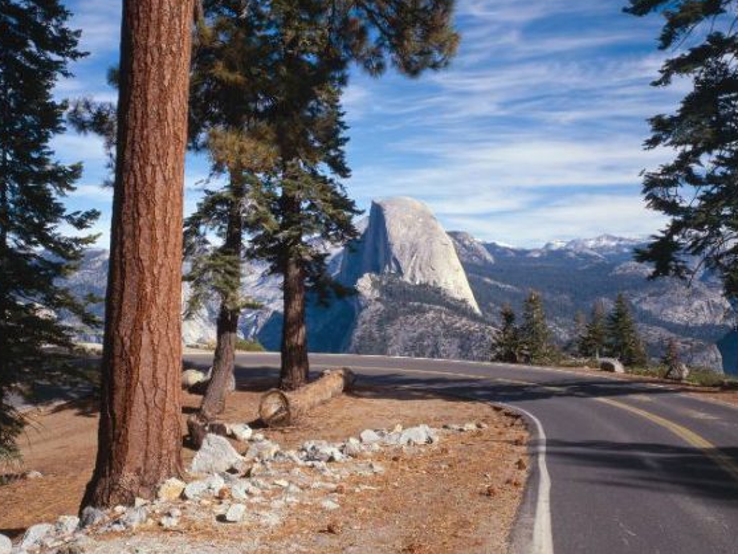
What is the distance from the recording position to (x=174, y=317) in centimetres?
559

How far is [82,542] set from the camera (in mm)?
4586

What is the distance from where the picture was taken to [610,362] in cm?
2663

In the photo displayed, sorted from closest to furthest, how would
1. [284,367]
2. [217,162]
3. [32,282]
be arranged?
[32,282]
[217,162]
[284,367]

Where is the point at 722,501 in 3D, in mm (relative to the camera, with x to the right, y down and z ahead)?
(4190, 2679, 7234)

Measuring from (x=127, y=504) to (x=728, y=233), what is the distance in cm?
2111

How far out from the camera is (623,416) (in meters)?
13.8

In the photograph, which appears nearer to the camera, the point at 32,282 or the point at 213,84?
the point at 32,282

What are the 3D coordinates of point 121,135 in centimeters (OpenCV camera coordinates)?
(-242, -138, 543)

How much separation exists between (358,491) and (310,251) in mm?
10812

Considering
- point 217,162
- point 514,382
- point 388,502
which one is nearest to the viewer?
point 388,502

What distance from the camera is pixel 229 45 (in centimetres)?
1405

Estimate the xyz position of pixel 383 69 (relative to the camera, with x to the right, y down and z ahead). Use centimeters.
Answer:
(37, -586, 1636)

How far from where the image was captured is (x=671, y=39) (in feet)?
69.8

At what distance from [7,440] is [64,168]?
231 inches

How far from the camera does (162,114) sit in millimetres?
5480

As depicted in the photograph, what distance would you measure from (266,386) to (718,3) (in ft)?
67.4

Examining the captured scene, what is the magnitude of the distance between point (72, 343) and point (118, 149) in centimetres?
847

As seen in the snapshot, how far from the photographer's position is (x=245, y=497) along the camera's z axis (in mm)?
6103

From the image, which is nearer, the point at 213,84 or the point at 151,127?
the point at 151,127

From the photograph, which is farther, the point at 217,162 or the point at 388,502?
the point at 217,162

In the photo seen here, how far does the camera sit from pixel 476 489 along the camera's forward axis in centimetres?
763

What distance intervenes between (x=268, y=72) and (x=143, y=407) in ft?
37.6
